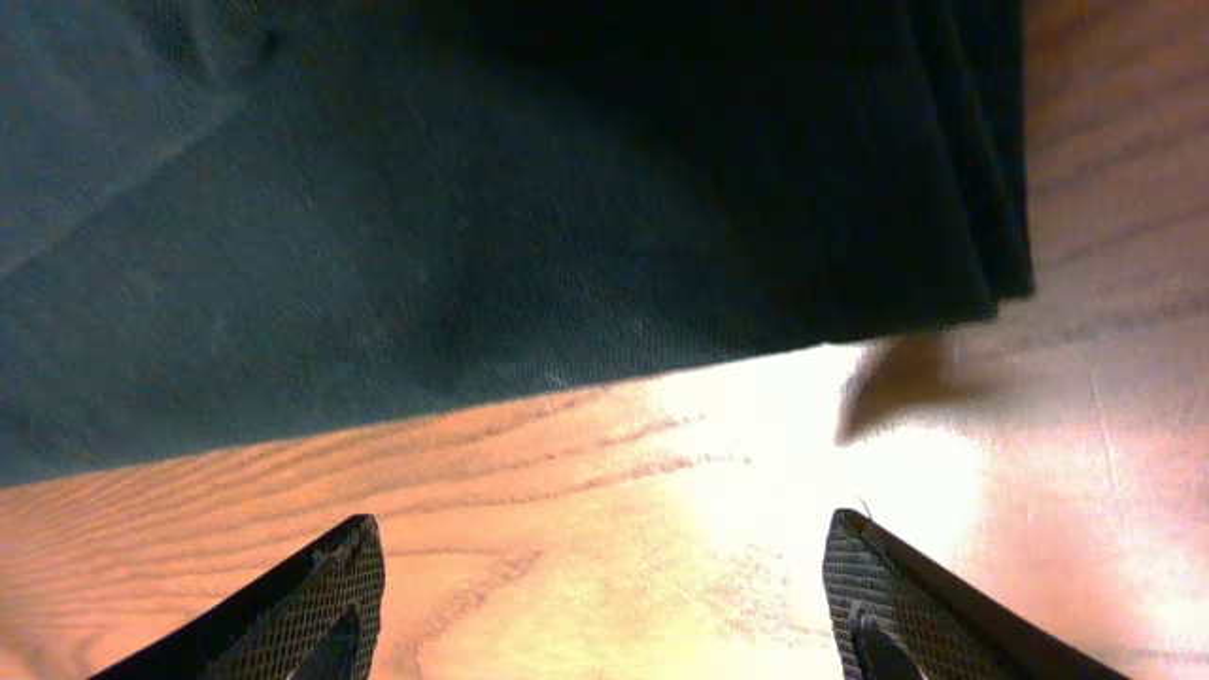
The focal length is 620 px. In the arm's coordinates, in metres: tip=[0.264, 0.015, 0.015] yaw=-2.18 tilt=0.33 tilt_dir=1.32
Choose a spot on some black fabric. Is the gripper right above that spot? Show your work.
Black fabric: pixel (371, 214)
Spot straight below the gripper: (646, 441)
Offset right in the picture ≈ -0.054 m
Offset up in the picture ≈ 0.040 m
Picture right, in the arm's axes = (cos(yaw), sin(yaw)) = (cos(-2.18), sin(-2.18)) = (-0.572, -0.820)
Picture up, in the arm's axes = (-sin(yaw), cos(yaw)) = (0.820, -0.572)
Move = offset right × picture right + offset up × picture up = -0.054 × (-0.572, -0.820) + 0.040 × (0.820, -0.572) = (0.064, 0.021) m
Target = tip + move = (0.264, 0.015) + (0.064, 0.021) = (0.328, 0.036) m
Length of the move = √(0.064² + 0.021²) = 0.067 m
Lined up (within 0.02 m)? 0.067 ≥ 0.02, so no
